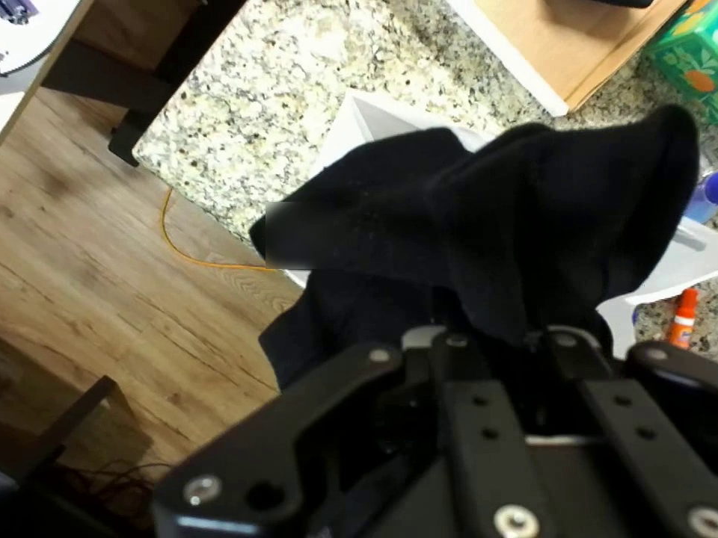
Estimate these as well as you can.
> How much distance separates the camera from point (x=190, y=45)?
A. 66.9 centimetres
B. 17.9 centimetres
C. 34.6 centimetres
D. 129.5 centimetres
D
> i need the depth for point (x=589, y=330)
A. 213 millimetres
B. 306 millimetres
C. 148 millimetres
C
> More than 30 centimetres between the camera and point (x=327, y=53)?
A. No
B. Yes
B
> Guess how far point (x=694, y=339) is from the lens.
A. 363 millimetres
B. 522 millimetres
B
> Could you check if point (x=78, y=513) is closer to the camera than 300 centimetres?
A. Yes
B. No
A
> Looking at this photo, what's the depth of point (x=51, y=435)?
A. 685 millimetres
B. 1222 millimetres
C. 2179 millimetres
B
